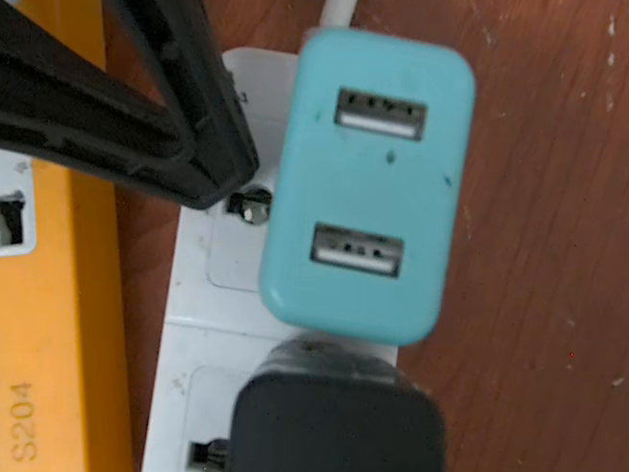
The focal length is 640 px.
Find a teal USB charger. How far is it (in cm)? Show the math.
Position in the image: (383, 101)
Edge pixels: (279, 170), (458, 202)
Size in the image = sqrt((458 - 279)^2 + (202 - 170)^2) = 182 px
True size ≈ 2.6 cm
Distance = focal length * true size / size in the image = 640 * 2.6 / 182 = 9.1 cm
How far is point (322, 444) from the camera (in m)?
0.079
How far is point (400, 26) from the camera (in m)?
0.169
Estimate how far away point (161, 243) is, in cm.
16.3
